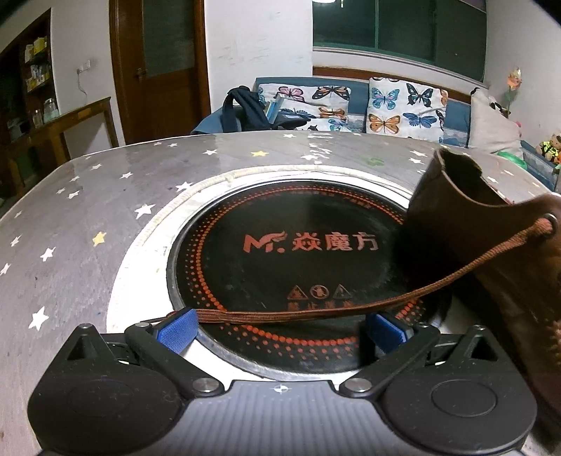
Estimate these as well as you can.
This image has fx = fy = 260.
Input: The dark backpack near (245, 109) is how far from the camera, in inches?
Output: The dark backpack near (245, 109) is at a depth of 41.1 in.
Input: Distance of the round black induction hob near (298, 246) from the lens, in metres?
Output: Looking through the camera, the round black induction hob near (298, 246) is about 0.210 m away.
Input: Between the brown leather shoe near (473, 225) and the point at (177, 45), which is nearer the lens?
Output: The point at (177, 45) and the brown leather shoe near (473, 225) differ in depth, and the closer of them is the brown leather shoe near (473, 225).
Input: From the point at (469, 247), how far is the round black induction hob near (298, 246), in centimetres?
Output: Straight-line distance, the point at (469, 247) to the round black induction hob near (298, 246): 13.0 cm.
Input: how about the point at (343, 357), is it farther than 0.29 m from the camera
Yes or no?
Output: no
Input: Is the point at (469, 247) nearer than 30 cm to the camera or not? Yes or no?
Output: yes
